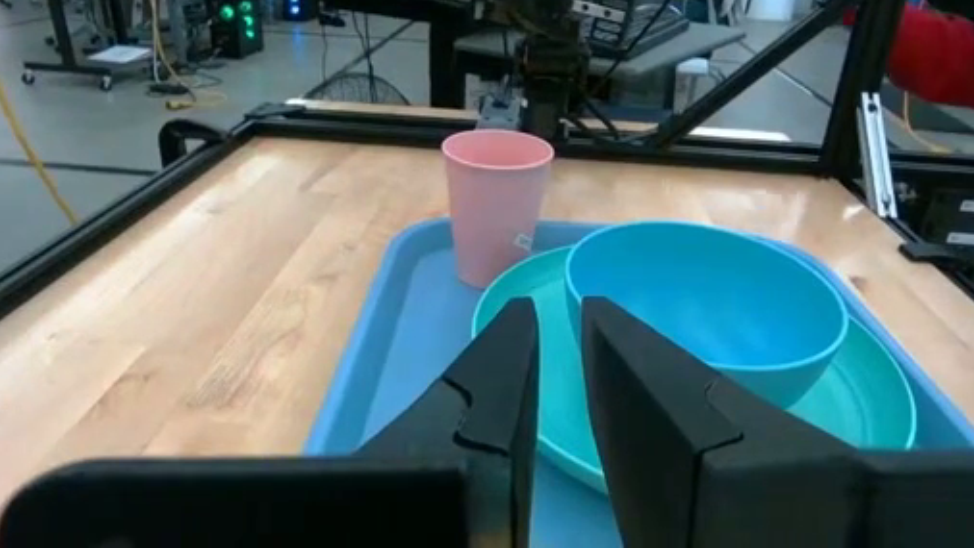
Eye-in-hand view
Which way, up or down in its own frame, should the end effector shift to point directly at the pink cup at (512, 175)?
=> Down.
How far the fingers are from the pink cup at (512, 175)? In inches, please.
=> 12.4 inches.
